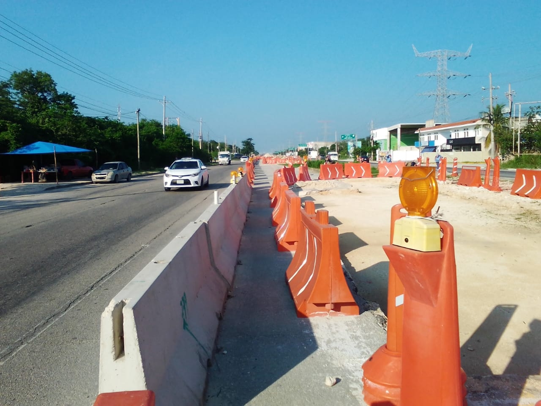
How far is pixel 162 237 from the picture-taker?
973 centimetres

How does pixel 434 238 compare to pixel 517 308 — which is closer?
pixel 434 238

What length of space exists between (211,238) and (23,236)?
21.5 feet

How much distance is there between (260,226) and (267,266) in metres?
4.02

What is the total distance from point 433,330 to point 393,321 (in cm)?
64

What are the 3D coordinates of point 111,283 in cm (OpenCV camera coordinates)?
(-232, 117, 628)

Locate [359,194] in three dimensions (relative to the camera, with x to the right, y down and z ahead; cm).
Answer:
(386, -36, 1870)

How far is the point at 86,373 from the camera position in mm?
3818

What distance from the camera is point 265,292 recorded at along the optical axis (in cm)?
577

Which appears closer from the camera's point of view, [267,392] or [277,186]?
[267,392]

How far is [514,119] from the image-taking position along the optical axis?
5816 cm

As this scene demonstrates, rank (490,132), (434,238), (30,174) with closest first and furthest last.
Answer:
(434,238)
(30,174)
(490,132)

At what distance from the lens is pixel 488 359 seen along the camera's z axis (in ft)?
13.6

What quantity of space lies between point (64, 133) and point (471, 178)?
1160 inches

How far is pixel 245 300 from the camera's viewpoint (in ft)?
18.0

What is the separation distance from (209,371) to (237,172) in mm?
21380

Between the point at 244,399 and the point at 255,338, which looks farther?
the point at 255,338

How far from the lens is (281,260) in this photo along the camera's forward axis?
24.3 ft

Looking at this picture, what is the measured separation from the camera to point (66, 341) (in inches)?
174

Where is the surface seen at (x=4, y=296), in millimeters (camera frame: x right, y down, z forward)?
(-3588, 1255, 5797)

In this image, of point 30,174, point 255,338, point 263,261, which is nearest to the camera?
point 255,338

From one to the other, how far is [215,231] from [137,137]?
42392mm

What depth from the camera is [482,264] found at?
7.18 meters
